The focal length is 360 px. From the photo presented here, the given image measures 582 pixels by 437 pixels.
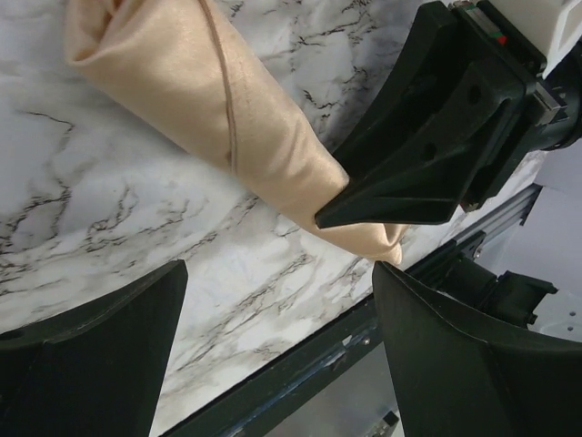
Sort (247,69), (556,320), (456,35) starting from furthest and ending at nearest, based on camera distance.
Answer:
1. (556,320)
2. (456,35)
3. (247,69)

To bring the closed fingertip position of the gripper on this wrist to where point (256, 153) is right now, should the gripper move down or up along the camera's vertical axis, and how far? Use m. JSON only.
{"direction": "up", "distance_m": 0.050}

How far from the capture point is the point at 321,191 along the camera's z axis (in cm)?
19.3

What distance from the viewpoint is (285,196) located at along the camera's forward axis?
18.9cm

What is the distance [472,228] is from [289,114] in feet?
1.590

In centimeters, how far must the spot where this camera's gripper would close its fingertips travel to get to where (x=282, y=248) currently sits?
11.1

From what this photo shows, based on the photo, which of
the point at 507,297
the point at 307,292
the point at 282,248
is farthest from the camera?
the point at 507,297

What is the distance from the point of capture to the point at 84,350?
0.078 metres

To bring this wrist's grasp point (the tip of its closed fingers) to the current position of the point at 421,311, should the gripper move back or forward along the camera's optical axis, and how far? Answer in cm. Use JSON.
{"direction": "back", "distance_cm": 5.5}

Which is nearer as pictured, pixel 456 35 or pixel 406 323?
pixel 406 323

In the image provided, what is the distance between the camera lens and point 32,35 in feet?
0.377

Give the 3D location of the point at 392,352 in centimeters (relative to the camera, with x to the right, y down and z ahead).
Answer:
(3.4, 4.5, 12.2)

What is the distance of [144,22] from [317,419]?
536 mm

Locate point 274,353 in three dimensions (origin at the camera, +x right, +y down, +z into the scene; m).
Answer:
(-0.018, 0.122, 0.332)

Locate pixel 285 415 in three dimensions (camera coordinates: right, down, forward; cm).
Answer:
(-0.9, 22.9, 42.2)

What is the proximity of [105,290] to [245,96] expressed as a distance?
12.1 cm

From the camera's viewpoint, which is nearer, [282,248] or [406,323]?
[406,323]

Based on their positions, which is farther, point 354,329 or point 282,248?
point 354,329

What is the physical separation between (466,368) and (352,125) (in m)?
0.196

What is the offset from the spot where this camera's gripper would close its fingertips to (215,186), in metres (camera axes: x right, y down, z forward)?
(-0.036, -0.039, 0.044)

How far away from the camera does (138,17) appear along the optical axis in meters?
0.115

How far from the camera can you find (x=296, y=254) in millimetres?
275

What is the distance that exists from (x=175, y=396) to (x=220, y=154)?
20.4 cm

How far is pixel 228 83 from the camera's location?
0.136 meters

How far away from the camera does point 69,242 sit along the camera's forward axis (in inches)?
6.16

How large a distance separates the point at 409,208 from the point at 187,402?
0.742 feet

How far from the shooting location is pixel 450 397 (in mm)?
77
